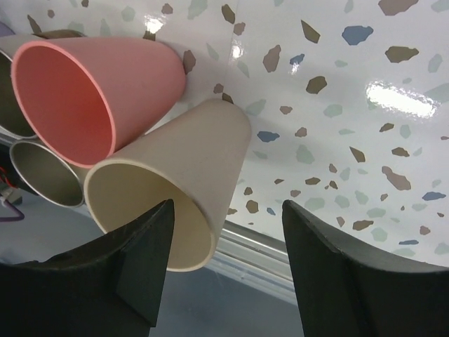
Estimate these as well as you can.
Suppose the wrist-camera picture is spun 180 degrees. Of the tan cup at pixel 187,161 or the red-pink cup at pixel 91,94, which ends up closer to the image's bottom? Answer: the red-pink cup
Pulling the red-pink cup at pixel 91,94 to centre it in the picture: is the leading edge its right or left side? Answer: right
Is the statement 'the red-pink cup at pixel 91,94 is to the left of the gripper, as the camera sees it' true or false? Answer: true
